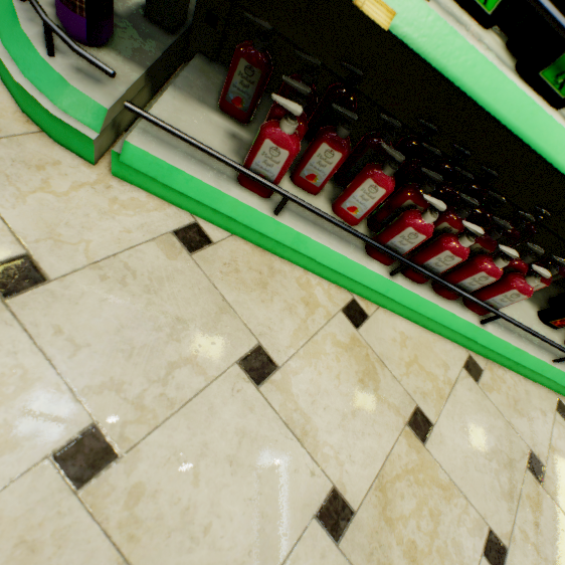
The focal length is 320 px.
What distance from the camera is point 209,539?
70cm

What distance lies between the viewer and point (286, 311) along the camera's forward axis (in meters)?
1.05

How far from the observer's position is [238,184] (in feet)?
3.28

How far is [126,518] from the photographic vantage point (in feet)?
2.15

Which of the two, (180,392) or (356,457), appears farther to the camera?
(356,457)

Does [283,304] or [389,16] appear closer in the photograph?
[389,16]

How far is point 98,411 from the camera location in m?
0.72

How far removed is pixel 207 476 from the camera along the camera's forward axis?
29.5 inches

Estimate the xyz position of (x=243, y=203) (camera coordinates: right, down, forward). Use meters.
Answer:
(-0.11, -0.24, 0.98)

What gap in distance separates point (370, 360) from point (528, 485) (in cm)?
82

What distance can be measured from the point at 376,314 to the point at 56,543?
1072mm

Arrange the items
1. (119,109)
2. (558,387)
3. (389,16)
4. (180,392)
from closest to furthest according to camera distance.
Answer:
1. (389,16)
2. (180,392)
3. (119,109)
4. (558,387)

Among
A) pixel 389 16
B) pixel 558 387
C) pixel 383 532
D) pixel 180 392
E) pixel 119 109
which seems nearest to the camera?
pixel 389 16

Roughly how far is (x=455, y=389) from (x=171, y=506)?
1.08 m

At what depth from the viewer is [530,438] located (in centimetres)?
131

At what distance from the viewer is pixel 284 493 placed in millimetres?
803

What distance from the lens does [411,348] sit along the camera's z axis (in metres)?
1.23

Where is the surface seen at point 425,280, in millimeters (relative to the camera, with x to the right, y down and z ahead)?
(525, -5, 1157)

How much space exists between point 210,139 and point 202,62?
14.7 inches

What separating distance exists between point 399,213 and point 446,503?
0.96m

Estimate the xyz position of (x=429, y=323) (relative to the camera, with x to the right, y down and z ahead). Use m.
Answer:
(0.60, 0.17, 1.28)

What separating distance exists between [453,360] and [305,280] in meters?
0.74

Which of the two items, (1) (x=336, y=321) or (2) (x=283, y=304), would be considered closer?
(2) (x=283, y=304)
